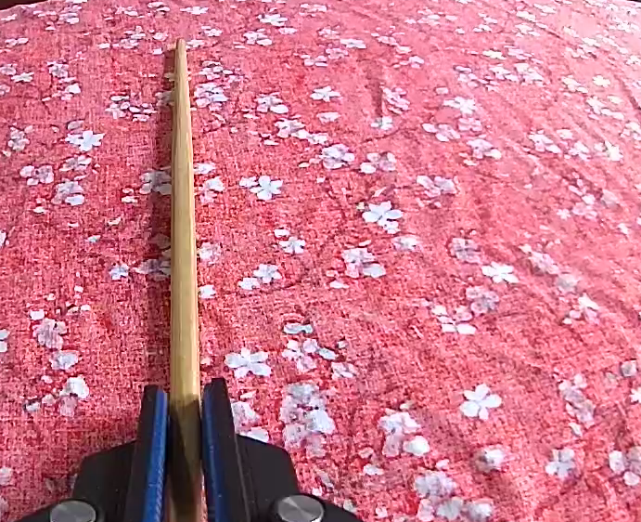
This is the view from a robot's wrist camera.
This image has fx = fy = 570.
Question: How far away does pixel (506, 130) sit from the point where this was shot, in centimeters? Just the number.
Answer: 21.0

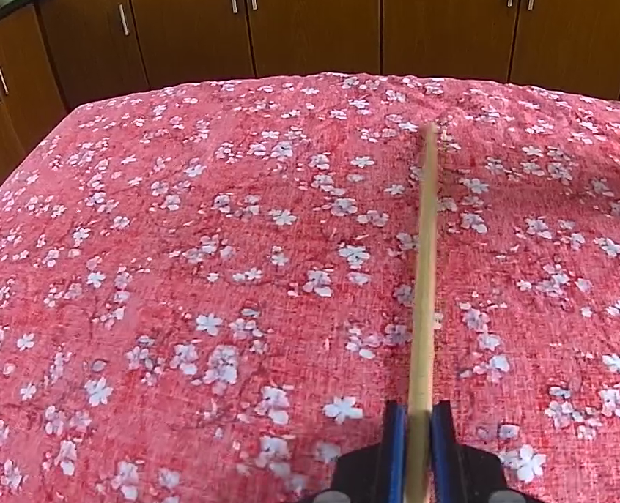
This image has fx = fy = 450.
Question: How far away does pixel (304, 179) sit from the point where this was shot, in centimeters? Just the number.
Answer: 21.6

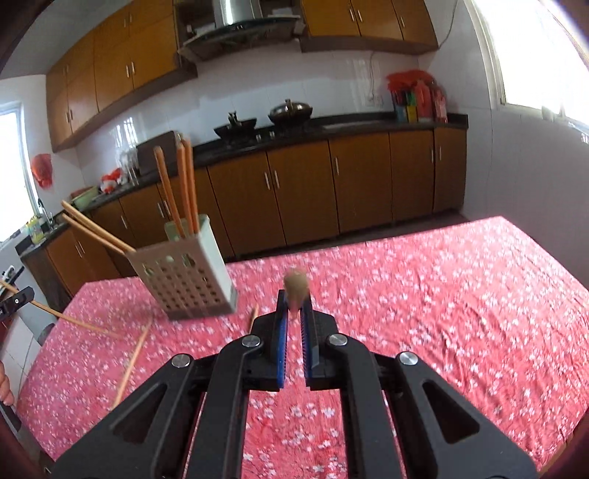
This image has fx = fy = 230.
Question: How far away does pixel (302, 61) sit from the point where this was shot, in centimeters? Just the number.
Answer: 143.9

